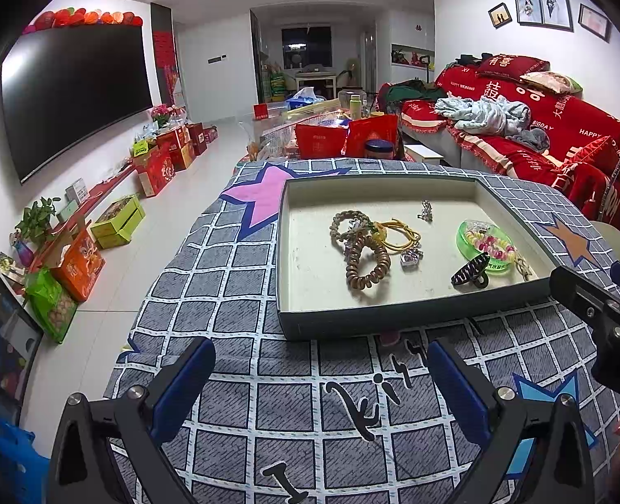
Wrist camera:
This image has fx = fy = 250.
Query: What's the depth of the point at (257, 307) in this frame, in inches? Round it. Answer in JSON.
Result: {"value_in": 8}
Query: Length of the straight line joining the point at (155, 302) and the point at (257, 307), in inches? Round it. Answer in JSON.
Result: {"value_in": 4}
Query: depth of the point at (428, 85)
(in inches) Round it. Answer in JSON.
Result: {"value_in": 90}
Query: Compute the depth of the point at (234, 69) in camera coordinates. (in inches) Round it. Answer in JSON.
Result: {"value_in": 139}
